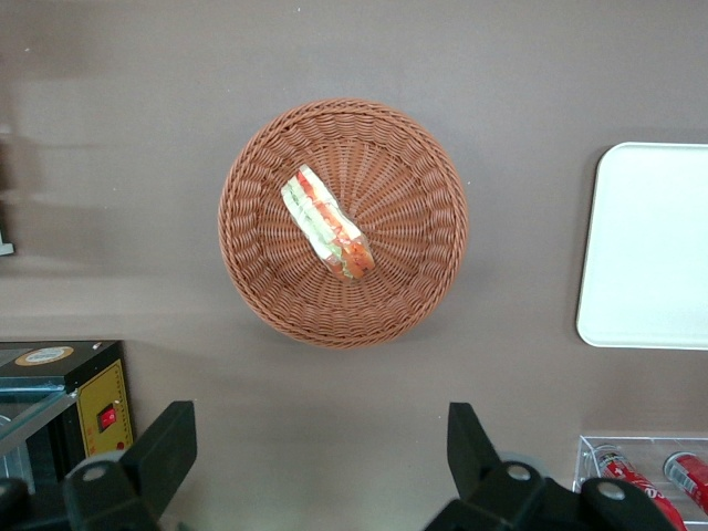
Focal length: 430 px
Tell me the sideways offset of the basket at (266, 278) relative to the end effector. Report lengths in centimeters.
10.2 centimeters to the left
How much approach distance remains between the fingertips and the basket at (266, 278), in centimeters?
Around 38.6 centimeters
